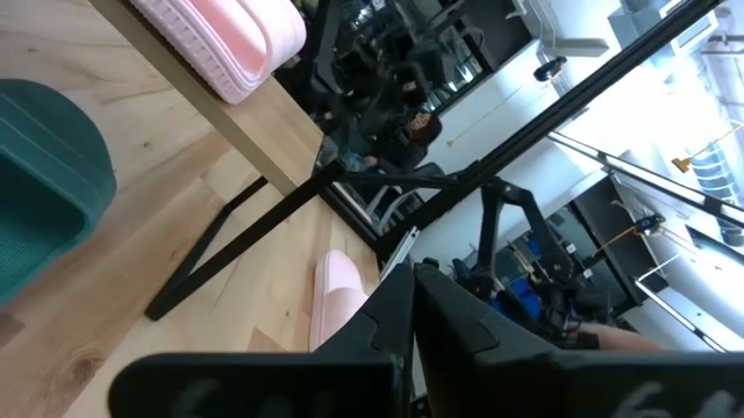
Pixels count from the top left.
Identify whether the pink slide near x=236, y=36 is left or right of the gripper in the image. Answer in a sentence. For alignment with the pink slide near x=236, y=36, the direction of travel is left.
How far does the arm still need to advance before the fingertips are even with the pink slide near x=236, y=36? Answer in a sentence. The forward offset of the pink slide near x=236, y=36 from the gripper's fingertips along the gripper's pointing direction is 13.6 cm.
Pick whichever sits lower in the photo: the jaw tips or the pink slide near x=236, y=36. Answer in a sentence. The jaw tips are lower in the photo.
